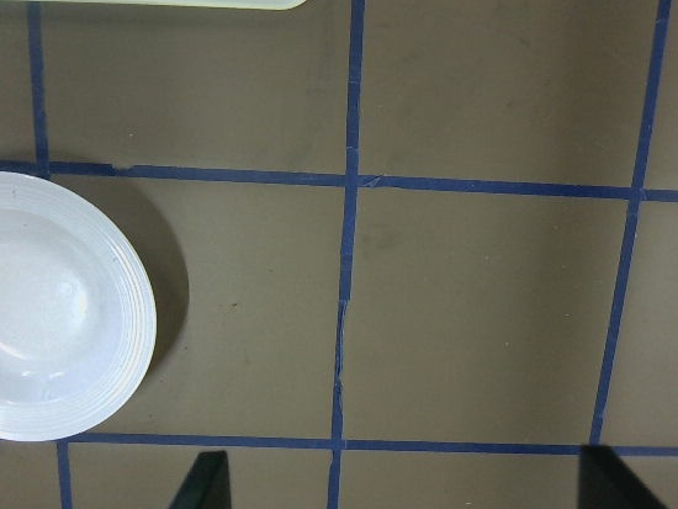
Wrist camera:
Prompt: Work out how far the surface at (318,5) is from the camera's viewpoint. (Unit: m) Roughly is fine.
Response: Close to 0.44 m.

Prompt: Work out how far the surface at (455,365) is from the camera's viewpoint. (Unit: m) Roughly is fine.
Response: Close to 0.50 m.

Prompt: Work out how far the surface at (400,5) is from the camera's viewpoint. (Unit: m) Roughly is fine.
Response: Close to 0.43 m.

